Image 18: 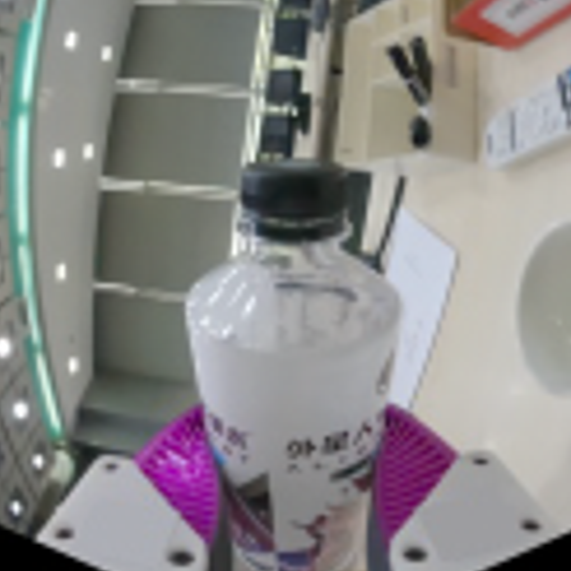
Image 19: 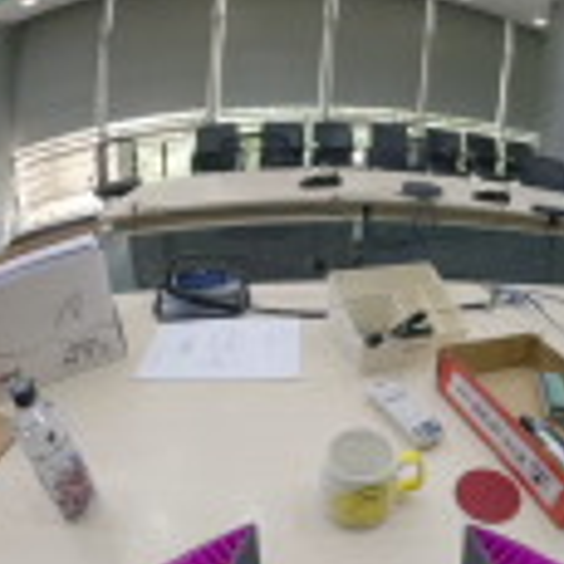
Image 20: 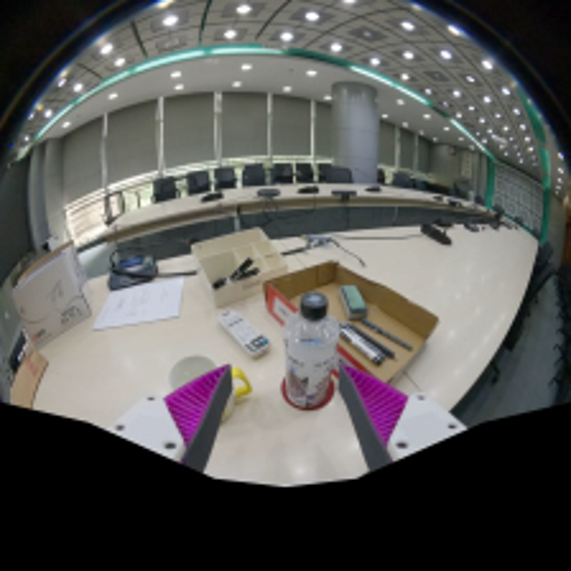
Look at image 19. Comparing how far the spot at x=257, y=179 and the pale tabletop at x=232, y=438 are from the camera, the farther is the spot at x=257, y=179.
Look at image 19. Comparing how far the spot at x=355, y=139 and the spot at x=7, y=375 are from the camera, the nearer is the spot at x=7, y=375.
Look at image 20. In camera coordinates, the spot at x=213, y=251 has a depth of 60.5 centimeters.
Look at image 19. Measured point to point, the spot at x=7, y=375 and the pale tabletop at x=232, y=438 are 45.8 centimeters apart.
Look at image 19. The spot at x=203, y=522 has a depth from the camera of 43.9 centimeters.
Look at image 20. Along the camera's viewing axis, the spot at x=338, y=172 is 323.9 centimeters out.
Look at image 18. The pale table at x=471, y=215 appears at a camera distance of 38.6 centimeters.
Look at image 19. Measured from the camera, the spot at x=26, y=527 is 41.7 centimeters away.
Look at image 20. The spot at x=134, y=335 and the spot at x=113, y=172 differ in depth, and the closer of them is the spot at x=134, y=335.
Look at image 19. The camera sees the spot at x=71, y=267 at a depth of 66.4 centimeters.
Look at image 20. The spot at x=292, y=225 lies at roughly 235.5 centimeters from the camera.
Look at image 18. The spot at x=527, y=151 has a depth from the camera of 25.6 centimeters.
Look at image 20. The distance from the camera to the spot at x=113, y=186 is 331.8 centimeters.
